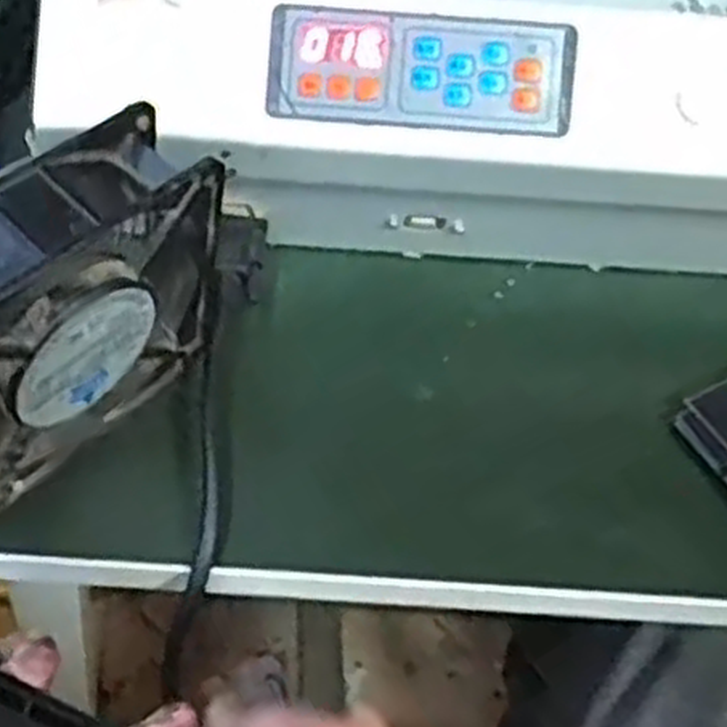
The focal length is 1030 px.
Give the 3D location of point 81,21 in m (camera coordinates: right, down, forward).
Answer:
(-0.105, -0.128, 0.365)

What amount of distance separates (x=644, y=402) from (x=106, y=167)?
250mm

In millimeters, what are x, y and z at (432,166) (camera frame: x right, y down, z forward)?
(27, -80, 418)

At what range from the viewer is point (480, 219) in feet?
1.480

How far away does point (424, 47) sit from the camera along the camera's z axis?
0.387 metres

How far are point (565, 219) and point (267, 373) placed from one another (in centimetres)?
14.3

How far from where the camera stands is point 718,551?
1.369 ft

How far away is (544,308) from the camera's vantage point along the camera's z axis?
1.532 feet

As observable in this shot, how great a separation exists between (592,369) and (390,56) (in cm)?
16.2

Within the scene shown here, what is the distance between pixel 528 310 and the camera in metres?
0.466

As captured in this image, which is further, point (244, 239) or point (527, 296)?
point (527, 296)

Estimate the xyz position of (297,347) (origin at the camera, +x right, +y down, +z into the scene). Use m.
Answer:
(-0.028, -0.008, 0.435)

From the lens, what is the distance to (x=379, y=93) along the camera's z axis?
388 millimetres

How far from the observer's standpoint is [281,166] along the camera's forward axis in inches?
15.59

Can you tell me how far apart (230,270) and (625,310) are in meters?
0.178

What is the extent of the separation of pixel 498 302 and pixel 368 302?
0.059m

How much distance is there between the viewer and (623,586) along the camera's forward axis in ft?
1.325

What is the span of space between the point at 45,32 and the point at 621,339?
27.4 centimetres

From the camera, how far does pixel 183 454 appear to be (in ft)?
1.307
